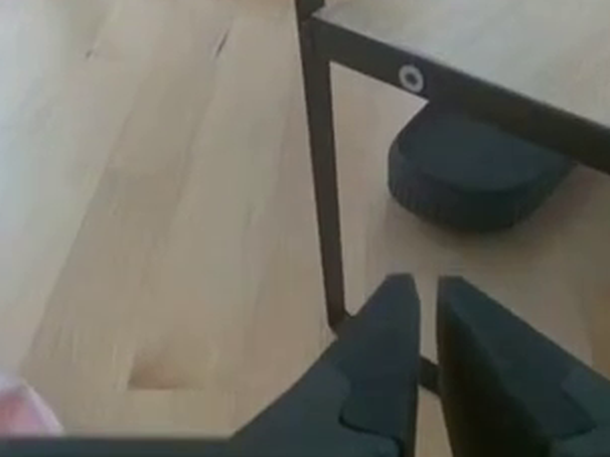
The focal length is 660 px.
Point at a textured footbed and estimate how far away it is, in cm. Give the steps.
Position in the image: (472, 178)
Edge pixels: (391, 146), (538, 206)
Apparent span = sqrt((538 - 391)^2 + (206 - 146)^2) = 159 px
True span ≈ 7.7 cm
Distance from the camera = focal length * true span / apparent span = 660 * 7.7 / 159 = 32.0 cm
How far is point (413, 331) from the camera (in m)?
0.086
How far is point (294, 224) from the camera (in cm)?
32.3
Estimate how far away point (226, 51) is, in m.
0.432
